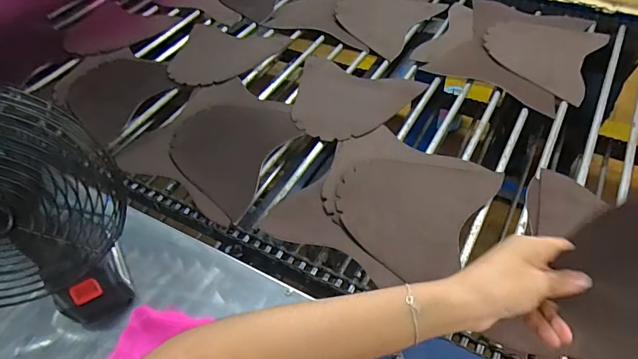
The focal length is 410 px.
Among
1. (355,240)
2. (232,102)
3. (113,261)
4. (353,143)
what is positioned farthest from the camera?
(232,102)

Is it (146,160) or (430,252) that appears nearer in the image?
(430,252)

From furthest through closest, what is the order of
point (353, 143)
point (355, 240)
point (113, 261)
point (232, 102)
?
point (232, 102), point (353, 143), point (355, 240), point (113, 261)

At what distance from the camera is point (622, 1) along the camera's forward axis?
34.08 inches

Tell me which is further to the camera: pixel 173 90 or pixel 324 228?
pixel 173 90

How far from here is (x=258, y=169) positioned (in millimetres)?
667

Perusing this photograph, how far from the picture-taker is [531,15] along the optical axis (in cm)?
90.7

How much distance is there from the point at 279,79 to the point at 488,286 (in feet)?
2.112

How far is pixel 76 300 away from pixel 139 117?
0.408m

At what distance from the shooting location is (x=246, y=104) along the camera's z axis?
78.6 centimetres

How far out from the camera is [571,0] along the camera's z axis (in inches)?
35.72

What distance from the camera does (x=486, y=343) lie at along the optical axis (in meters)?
0.468

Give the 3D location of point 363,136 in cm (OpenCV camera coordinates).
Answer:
(7.6, -7.2, 70.6)

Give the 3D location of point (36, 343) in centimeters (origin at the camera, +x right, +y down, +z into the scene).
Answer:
(-34.1, 19.9, 49.2)

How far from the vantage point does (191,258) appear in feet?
1.834

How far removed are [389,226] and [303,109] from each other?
0.301 metres

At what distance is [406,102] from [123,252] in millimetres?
529

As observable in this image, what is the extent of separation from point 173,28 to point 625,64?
98.9cm

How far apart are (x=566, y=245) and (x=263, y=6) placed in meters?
0.919

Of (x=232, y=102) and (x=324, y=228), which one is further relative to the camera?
(x=232, y=102)

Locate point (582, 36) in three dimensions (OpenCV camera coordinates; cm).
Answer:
(53.7, -29.0, 83.7)

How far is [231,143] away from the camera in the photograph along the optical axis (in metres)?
0.700

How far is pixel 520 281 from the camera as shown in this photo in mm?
298
